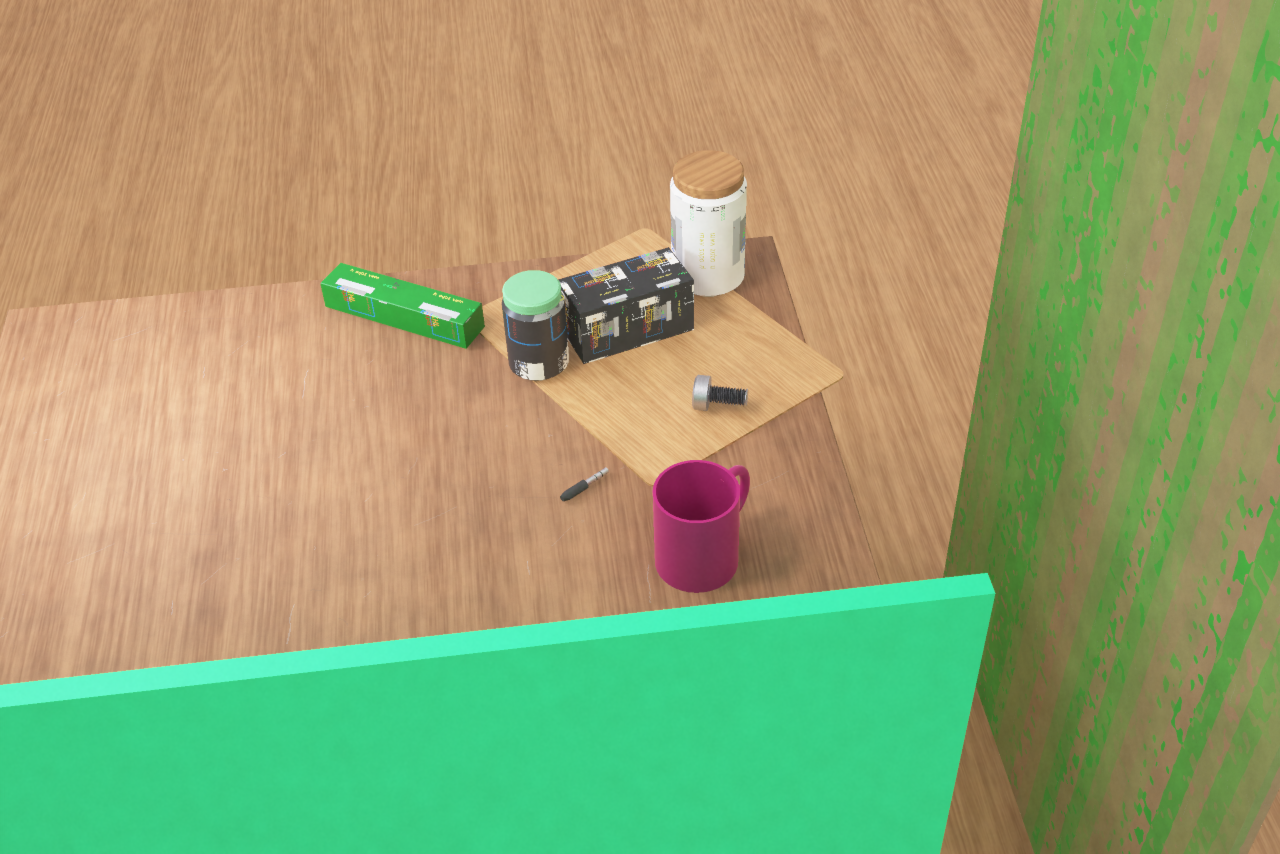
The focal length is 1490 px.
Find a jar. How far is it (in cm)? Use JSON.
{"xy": [535, 325], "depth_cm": 158.3}
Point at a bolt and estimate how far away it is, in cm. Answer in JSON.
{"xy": [715, 394], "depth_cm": 158.7}
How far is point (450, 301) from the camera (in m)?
1.691
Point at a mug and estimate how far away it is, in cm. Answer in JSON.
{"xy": [702, 542], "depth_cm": 137.4}
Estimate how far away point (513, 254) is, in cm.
302.9
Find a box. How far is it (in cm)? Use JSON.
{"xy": [628, 304], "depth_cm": 163.2}
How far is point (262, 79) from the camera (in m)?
3.554
